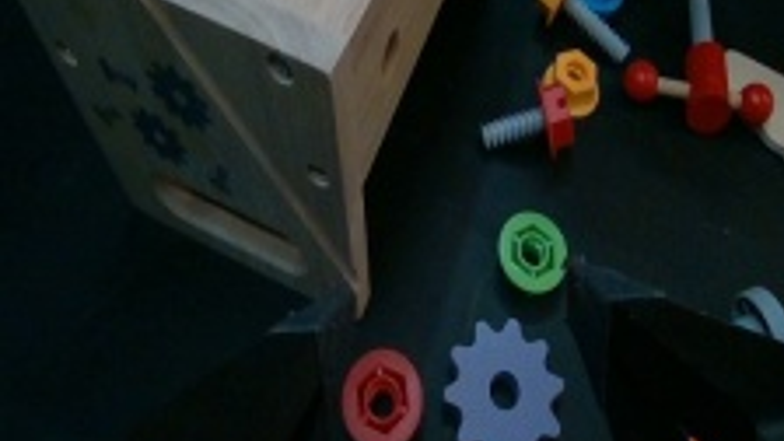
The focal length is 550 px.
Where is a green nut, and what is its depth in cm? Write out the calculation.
Position in the image: (530, 246)
Edge pixels: (498, 252), (565, 252)
Size in pixels = 565 - 498 = 67 px
Real size ≈ 3.3 cm
Depth = focal length × real size / size in pixels = 550 × 3.3 / 67 = 27.1 cm
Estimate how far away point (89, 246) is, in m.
0.26
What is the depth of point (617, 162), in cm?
30.5
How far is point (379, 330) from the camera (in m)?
0.26
